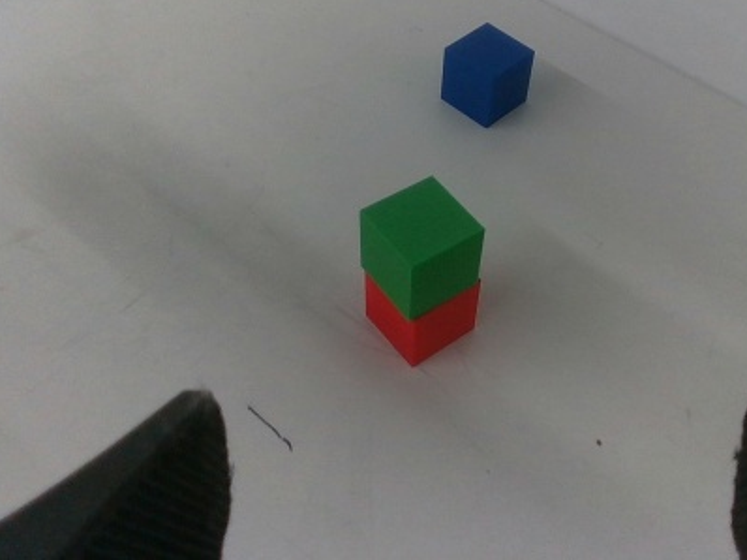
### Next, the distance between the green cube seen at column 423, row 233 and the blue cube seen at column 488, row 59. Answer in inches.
Roughly 9.2 inches.

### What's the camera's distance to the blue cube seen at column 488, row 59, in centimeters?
Roughly 64.5 centimeters.

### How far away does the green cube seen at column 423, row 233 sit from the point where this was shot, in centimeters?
Estimated at 45.7 centimeters.

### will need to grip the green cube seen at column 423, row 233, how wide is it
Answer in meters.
It's about 0.069 meters across.

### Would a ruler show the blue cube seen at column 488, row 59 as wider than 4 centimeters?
yes

